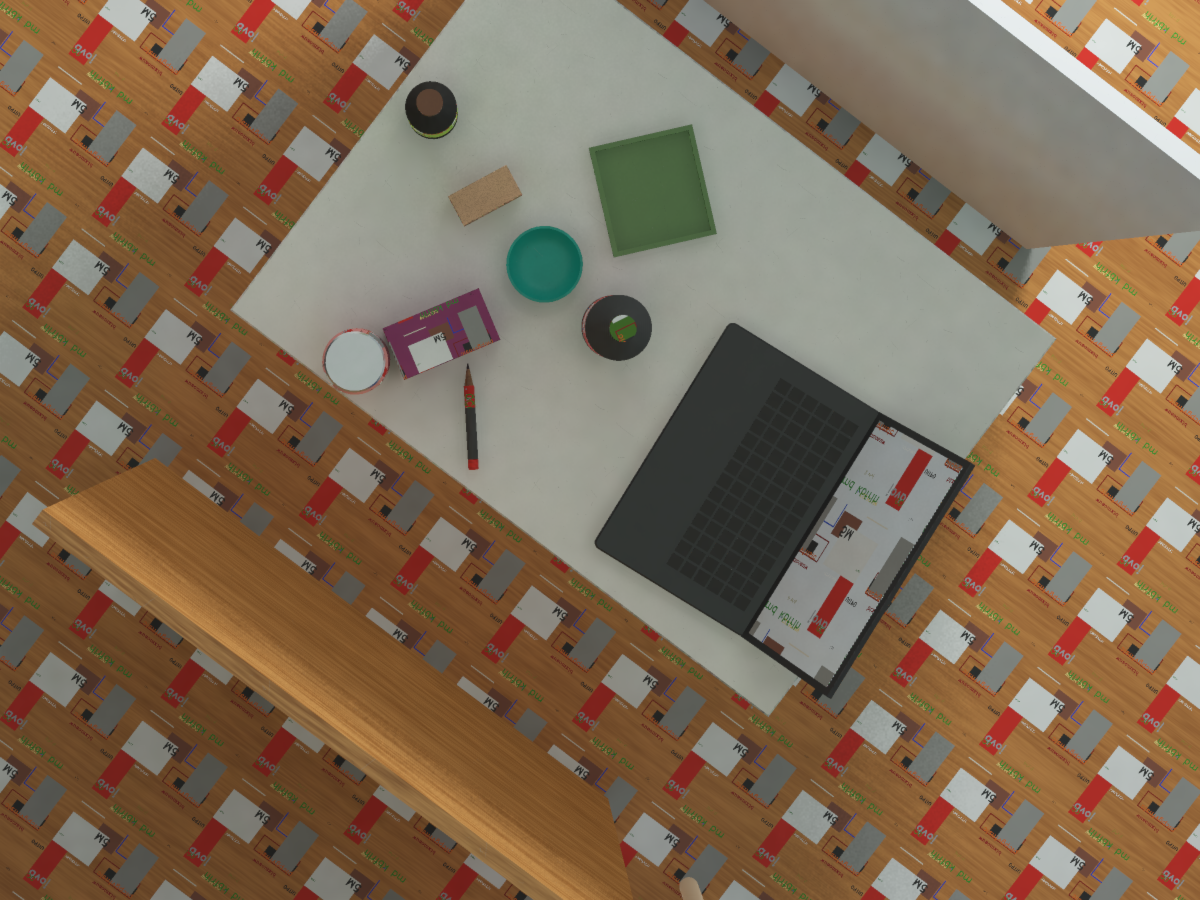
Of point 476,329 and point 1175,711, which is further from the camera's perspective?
point 1175,711

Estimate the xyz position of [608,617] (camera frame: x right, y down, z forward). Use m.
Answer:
(0.013, 0.247, 4.826)

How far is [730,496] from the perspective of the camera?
3939mm

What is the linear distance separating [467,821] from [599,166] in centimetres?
81.8

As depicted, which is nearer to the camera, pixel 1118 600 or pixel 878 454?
pixel 878 454

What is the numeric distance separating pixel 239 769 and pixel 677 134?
54.29 inches

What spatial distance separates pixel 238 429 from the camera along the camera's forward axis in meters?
4.795

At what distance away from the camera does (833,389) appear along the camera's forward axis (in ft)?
12.924

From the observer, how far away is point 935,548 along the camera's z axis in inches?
190.49

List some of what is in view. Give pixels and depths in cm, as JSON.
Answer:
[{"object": "bottle", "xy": [431, 110], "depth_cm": 369.0}, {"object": "marker", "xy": [470, 422], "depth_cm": 392.5}]

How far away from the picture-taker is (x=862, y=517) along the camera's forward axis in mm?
3880

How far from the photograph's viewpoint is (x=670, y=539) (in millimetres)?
3940

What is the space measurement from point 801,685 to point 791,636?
3.189 ft

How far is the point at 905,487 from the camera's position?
3.847 m

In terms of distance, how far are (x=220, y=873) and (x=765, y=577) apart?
1252mm

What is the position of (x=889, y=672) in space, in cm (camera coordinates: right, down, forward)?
(42.9, 33.0, 484.4)

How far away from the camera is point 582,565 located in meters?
3.950
